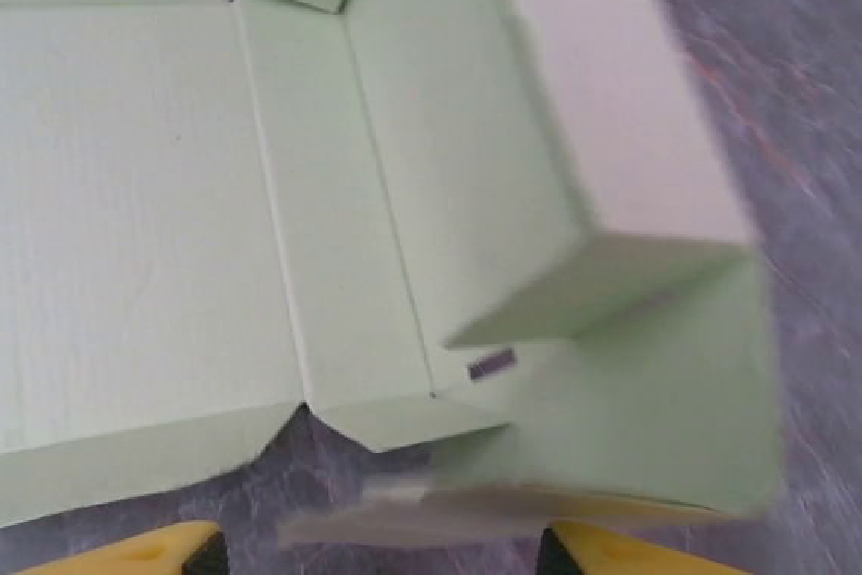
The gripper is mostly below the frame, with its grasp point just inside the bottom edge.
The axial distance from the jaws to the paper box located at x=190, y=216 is 10.5 cm.
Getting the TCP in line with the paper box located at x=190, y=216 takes 5.7 cm left and 2.5 cm up.
